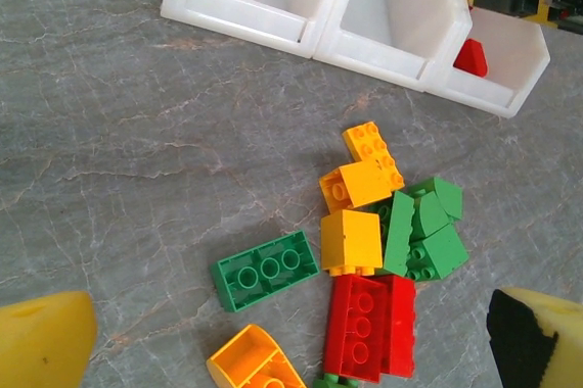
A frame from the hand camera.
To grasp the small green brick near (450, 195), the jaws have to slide right.
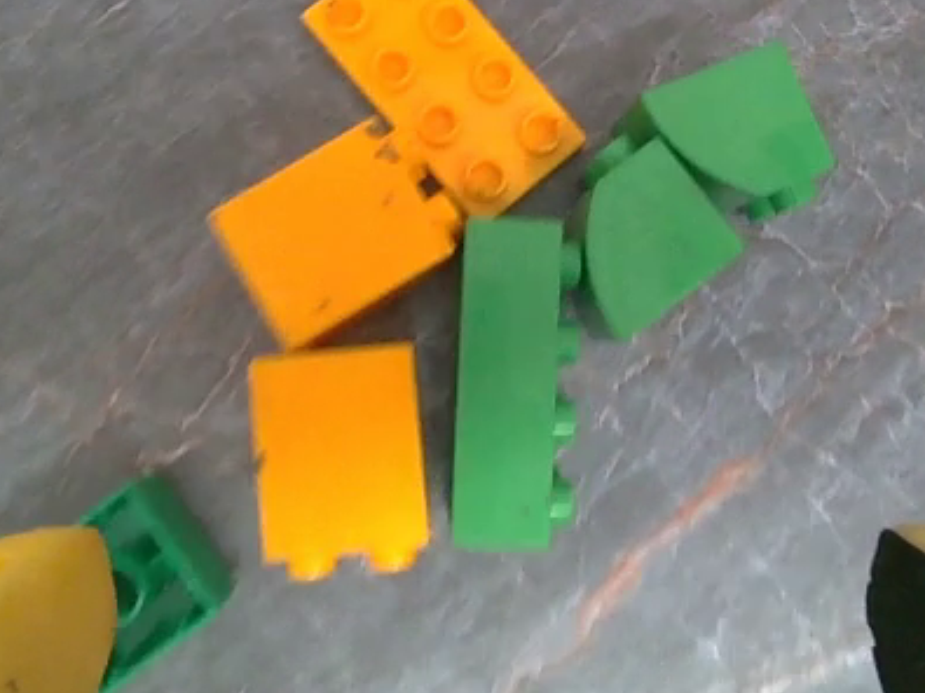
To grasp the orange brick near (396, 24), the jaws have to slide left.
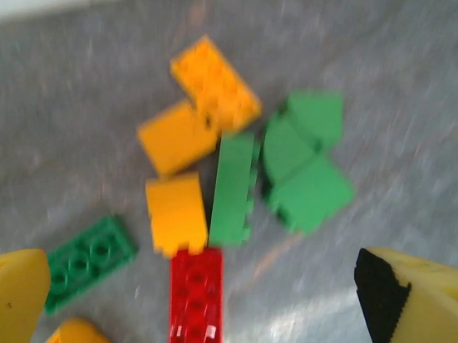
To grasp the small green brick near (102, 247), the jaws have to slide left.
